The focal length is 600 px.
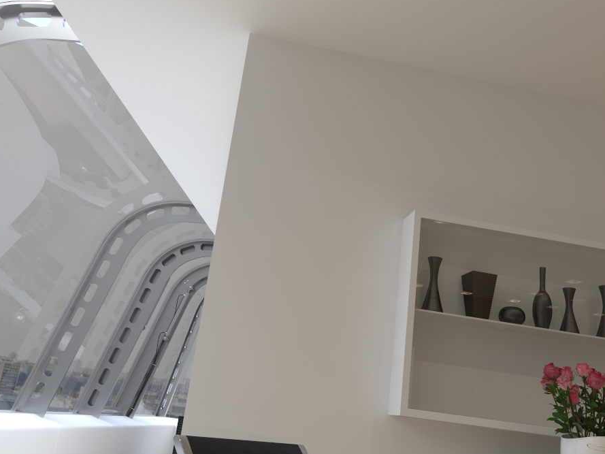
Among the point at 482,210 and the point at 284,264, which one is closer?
the point at 284,264

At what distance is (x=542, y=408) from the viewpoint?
264cm

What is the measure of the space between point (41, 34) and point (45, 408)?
430cm

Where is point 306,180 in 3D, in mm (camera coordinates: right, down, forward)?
(20, -225, 2940)

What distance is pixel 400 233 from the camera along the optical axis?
295 cm

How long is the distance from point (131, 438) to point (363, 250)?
271 inches

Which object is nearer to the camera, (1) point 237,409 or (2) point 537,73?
(1) point 237,409

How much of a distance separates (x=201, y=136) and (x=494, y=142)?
2.13 m

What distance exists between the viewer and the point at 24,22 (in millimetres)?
3854

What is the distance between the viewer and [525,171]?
10.4ft

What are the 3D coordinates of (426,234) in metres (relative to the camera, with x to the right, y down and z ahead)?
(0.57, 0.03, 2.78)

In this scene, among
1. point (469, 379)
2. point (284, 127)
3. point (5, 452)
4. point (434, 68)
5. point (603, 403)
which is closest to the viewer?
point (603, 403)

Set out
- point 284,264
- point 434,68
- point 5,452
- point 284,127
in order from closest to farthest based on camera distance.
point 284,264 → point 284,127 → point 434,68 → point 5,452

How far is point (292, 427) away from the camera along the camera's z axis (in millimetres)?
2609

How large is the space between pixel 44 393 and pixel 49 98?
3407 millimetres

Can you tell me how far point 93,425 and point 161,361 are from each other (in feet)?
10.2

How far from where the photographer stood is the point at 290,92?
3.06m

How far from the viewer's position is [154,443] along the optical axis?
380 inches

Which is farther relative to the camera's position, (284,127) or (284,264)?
(284,127)

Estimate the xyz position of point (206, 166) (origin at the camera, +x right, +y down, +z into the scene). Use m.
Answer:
(-0.78, -0.49, 4.92)

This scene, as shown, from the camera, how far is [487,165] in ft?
10.3

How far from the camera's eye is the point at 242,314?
271 centimetres

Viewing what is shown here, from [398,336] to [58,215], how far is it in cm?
423
